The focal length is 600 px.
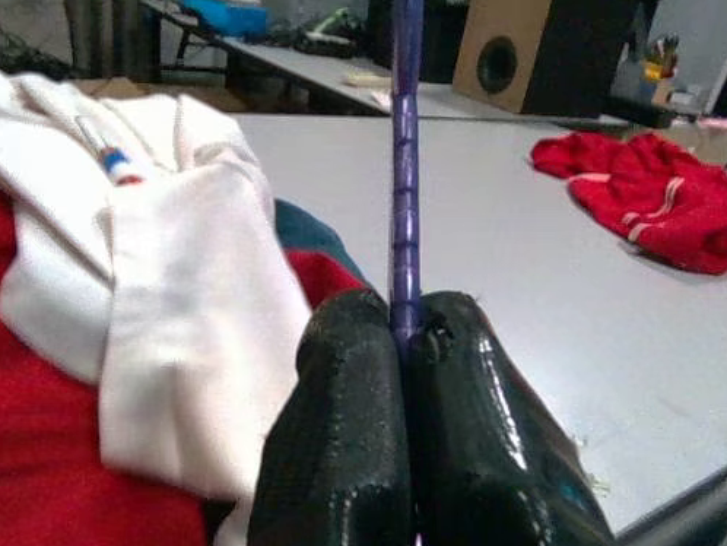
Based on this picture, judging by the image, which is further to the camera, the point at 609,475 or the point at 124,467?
the point at 609,475

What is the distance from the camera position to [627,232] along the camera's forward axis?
609mm

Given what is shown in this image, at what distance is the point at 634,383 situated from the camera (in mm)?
367

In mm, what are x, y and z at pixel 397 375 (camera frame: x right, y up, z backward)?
(4, -13, -73)

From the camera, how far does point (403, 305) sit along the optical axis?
0.09 meters

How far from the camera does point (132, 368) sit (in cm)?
17.3

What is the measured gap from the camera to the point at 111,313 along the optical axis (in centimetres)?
18.0

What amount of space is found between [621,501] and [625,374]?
0.11 meters

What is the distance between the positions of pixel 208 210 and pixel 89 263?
53 millimetres

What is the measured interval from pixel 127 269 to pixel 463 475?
15.9 centimetres

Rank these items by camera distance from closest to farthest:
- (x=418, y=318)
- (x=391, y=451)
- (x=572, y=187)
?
(x=391, y=451) → (x=418, y=318) → (x=572, y=187)

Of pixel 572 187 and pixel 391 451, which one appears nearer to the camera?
pixel 391 451

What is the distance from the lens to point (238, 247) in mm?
218

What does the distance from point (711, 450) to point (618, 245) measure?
0.959 feet

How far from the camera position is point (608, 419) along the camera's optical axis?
331mm

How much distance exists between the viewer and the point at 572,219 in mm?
632

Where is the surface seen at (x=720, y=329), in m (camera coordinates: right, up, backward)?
(0.274, -0.044, -0.459)

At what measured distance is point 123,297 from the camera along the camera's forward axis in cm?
18.4

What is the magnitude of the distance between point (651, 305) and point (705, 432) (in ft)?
0.52

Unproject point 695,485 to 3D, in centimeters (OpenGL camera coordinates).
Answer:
(16.5, -10.6, -29.6)

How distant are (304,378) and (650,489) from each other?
0.913 ft

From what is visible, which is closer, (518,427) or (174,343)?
(518,427)

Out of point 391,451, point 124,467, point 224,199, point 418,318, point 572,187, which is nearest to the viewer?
point 391,451
